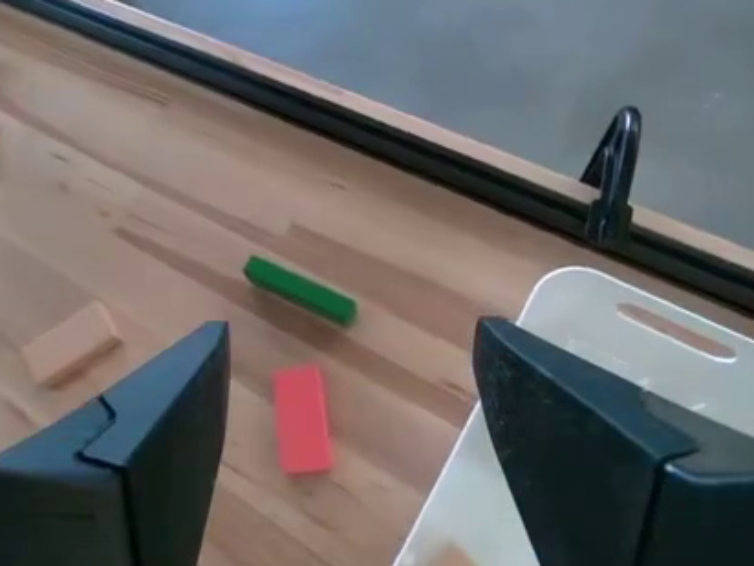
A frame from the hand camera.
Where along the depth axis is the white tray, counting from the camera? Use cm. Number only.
32.5
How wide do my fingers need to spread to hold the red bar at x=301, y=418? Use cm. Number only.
3.1
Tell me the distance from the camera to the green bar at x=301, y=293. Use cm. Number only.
38.1
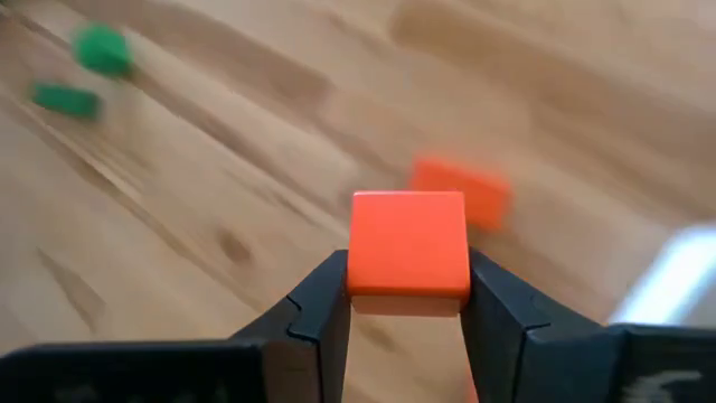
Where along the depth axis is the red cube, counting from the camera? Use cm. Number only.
9.0
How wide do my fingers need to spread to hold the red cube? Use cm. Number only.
2.9
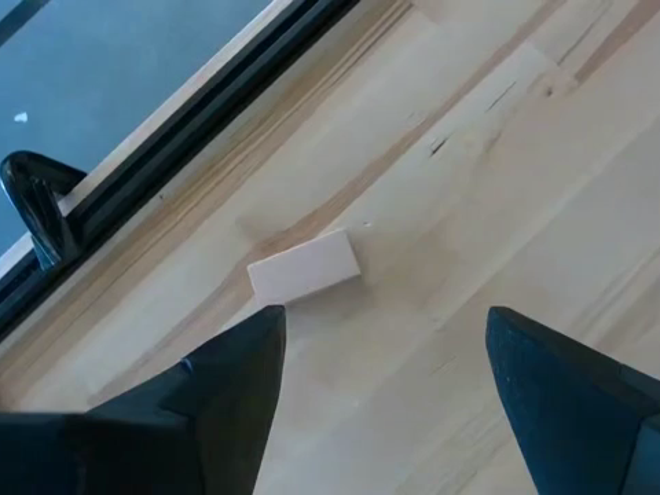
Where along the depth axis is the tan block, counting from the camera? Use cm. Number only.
25.3
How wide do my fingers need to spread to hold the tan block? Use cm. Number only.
2.8
